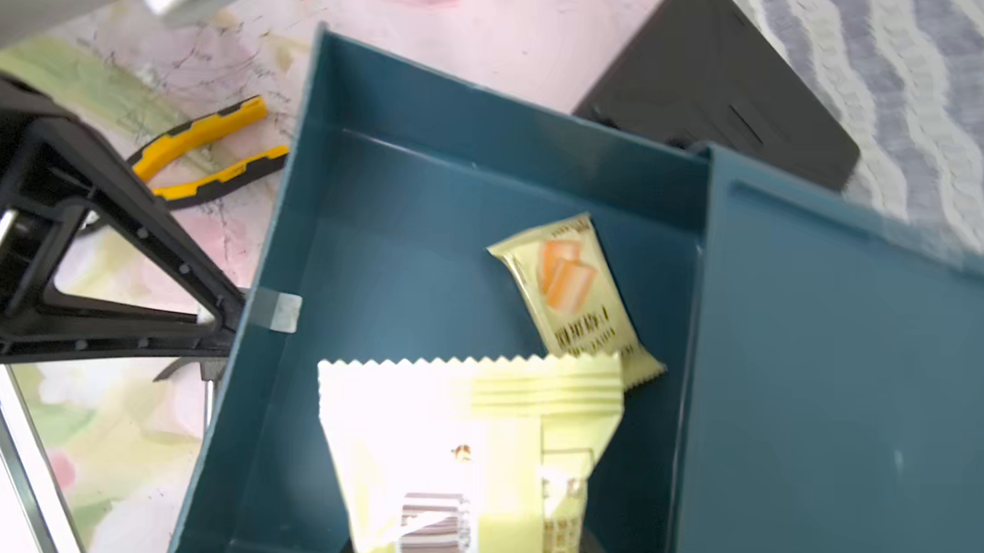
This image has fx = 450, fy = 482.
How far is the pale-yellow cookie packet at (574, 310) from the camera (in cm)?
21.2
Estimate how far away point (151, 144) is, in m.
0.304
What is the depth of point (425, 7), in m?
0.385
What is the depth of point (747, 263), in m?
0.165
